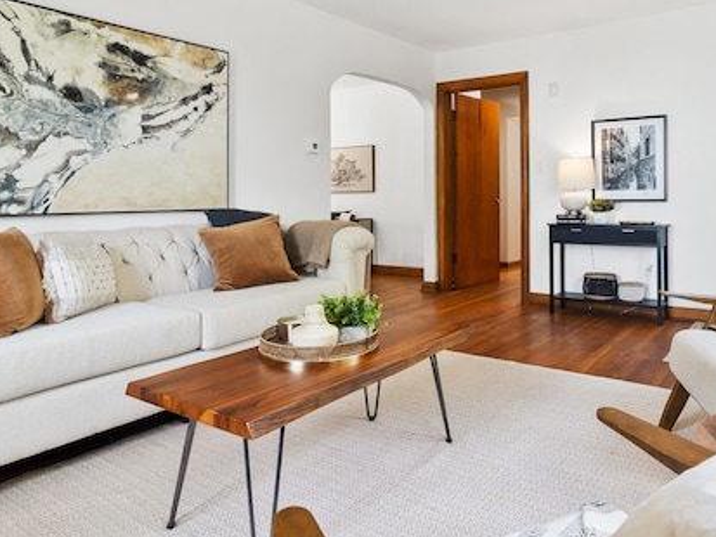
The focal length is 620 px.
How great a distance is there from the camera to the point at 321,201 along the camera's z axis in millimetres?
5021

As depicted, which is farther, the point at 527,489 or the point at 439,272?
the point at 439,272

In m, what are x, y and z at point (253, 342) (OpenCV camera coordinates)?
(-0.50, 0.37, 3.14)

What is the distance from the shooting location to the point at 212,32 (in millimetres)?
4182

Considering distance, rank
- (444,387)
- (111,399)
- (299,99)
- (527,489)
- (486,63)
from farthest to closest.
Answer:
(486,63) → (299,99) → (444,387) → (111,399) → (527,489)

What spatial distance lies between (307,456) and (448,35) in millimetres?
4384

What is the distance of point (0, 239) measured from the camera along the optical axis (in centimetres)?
255

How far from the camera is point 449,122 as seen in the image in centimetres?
639

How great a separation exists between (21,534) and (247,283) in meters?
1.74

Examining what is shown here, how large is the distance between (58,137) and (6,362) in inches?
64.3

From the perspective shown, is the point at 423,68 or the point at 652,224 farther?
the point at 423,68

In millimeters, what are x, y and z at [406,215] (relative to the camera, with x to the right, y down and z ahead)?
(642, -676, 8038)

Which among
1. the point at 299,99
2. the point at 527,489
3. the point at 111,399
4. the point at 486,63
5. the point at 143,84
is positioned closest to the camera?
the point at 527,489

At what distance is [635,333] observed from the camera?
4.42 m

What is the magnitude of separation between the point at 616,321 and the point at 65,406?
159 inches

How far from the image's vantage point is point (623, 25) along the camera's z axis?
5.09 m

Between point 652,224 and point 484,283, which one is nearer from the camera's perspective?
point 652,224

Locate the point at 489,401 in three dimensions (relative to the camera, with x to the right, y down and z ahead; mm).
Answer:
(649, 651, 2980)

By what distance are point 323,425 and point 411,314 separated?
2580 mm

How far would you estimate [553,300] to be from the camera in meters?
5.45

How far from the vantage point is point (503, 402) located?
2.95 metres

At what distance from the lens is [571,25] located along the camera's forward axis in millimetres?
5242

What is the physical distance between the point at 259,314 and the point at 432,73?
13.2ft
